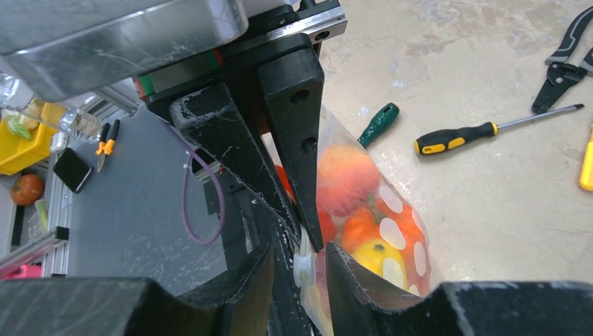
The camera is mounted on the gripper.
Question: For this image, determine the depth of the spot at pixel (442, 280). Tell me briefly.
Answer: The range from the camera to the spot at pixel (442, 280) is 36.9 cm.

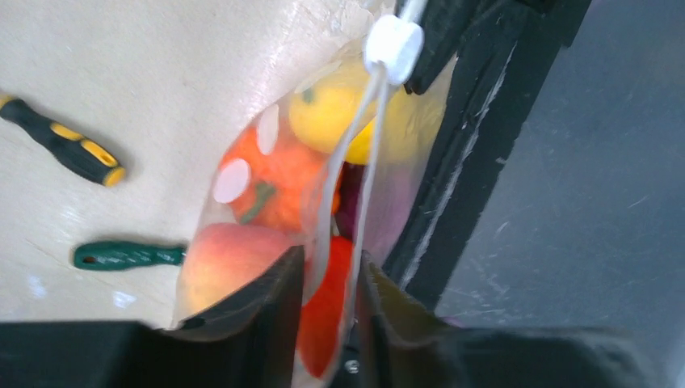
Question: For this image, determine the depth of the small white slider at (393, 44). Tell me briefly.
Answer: The range from the camera to the small white slider at (393, 44) is 9.5 cm.

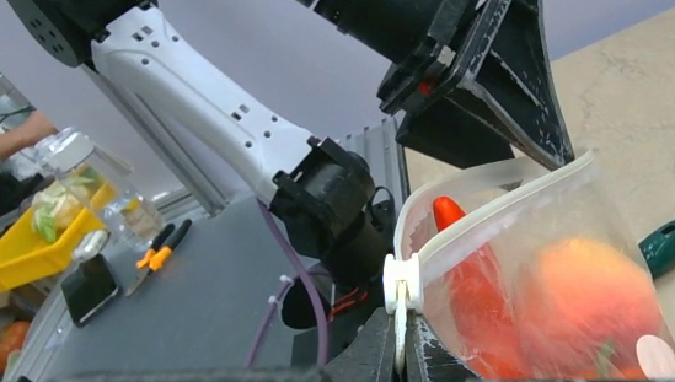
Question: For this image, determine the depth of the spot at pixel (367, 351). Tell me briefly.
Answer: The range from the camera to the spot at pixel (367, 351) is 10.1 cm.

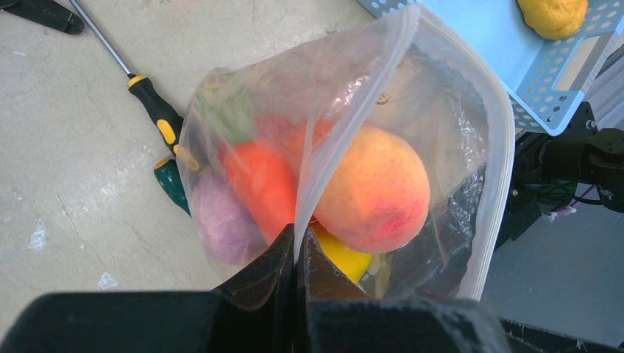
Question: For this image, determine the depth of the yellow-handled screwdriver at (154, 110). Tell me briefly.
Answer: The range from the camera to the yellow-handled screwdriver at (154, 110) is 28.2 cm.

